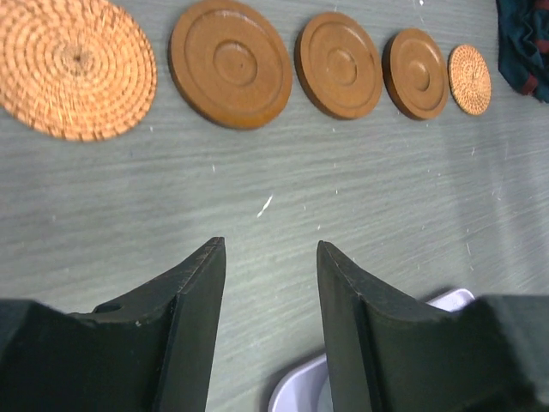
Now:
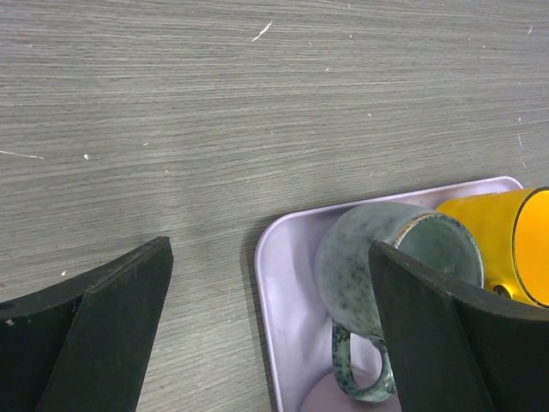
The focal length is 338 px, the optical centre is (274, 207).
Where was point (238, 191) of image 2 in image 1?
[251, 357]
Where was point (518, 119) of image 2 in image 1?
[467, 230]
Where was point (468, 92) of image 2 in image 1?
[429, 217]
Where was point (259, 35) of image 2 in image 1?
[263, 210]
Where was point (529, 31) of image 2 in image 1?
[472, 152]
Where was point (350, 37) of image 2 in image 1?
[336, 193]
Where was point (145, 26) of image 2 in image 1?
[166, 225]
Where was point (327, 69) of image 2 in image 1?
[319, 227]
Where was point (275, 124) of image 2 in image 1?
[279, 288]
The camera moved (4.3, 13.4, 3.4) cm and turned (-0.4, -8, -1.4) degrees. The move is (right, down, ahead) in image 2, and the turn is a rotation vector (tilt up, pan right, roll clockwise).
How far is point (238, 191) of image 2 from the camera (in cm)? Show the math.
In image 1: (251, 357)
Lens distortion: small
Corrected for the turn = (251, 357) rotated by (0.4, 8, 1.4) degrees = (295, 354)
Disparity in y = 354 − 191 = 163 px
Pixels from centre = 354 − 207 = 147 px
Depth = (focal length × move down − pixels from centre × move ahead) ÷ disparity = (338 × 13.4 − 147 × 3.4) ÷ 163 = (4529.2 − 499.8) ÷ 163 = 4029.4 ÷ 163 = 24.7 cm
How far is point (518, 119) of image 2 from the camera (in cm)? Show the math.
In image 1: (467, 230)
Lens distortion: small
Corrected for the turn = (467, 230) rotated by (0.4, 8, 1.4) degrees = (535, 236)
Disparity in y = 236 − 119 = 117 px
Pixels from centre = 236 − 207 = 29 px
Depth = (focal length × move down − pixels from centre × move ahead) ÷ disparity = (338 × 13.4 − 29 × 3.4) ÷ 117 = (4529.2 − 98.6) ÷ 117 = 4430.6 ÷ 117 = 37.9 cm
